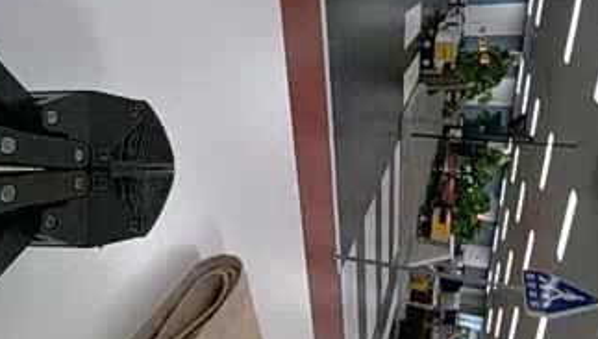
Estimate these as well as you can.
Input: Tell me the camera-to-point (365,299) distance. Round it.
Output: About 5.12 meters
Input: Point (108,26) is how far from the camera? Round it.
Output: About 0.25 meters
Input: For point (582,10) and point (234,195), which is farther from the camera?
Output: Point (582,10)
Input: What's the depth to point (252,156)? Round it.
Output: About 0.43 meters
